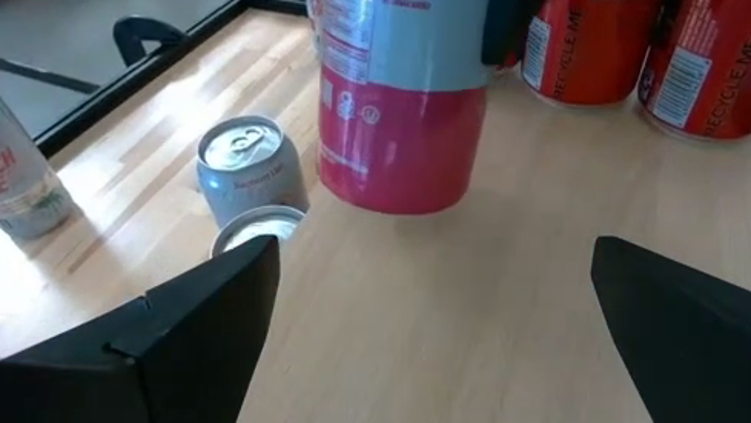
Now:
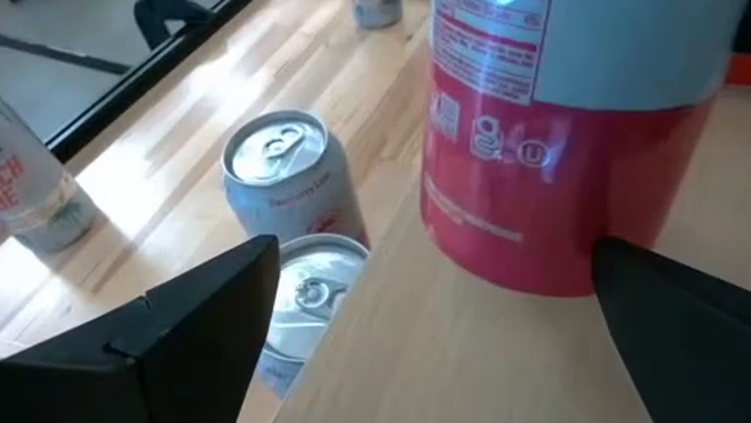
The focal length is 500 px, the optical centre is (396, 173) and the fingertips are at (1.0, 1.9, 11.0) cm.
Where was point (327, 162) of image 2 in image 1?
[281, 156]
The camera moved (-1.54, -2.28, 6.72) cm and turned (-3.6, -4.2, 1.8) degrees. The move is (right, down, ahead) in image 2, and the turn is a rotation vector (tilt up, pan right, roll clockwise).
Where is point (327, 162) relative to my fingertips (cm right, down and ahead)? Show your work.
Match in image 1: (281, 156)
Lens distortion: small
Corrected for the turn = (281, 156) rotated by (3.6, 4.2, -1.8) degrees = (318, 128)
Parallax in y = 128 - 162 = -34 px
Pixels from centre = 128 - 173 = -45 px
Depth = (focal length * move down - pixels from centre * move ahead) / parallax = (500 * (-2.28) - (-45) * 6.72) / (-34) = (-1140 - (-302.4)) / (-34) = -837.6 / (-34) = 24.6 cm
Right of the camera = (x - centre x) * depth / focal length = (327 - 396) * 24.6 / 500 = -3.4 cm
Down from the camera = (y - centre y) * depth / focal length = (162 - 173) * 24.6 / 500 = -0.5 cm
Offset = (right, down, depth) - fingertips = (-3.4, -0.5, 24.6) - (1.0, 1.9, 11.0) = (-4.4, -2.4, 13.6) cm
Between the fingers? no
